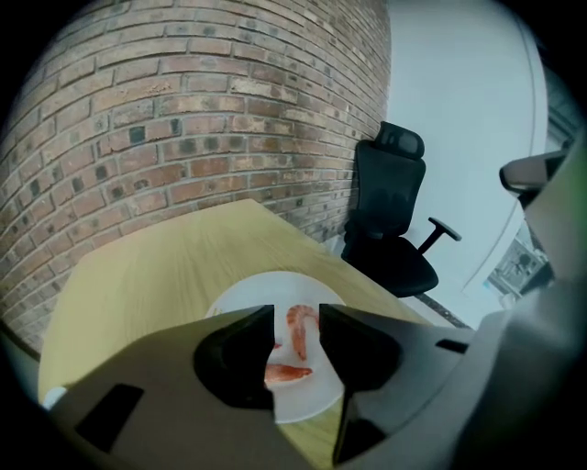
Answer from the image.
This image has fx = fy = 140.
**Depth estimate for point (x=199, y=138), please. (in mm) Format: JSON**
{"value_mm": 279}

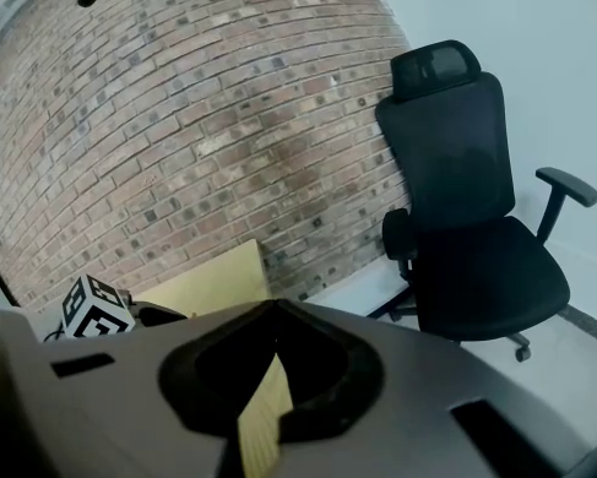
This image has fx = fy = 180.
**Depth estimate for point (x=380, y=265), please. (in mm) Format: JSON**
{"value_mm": 899}

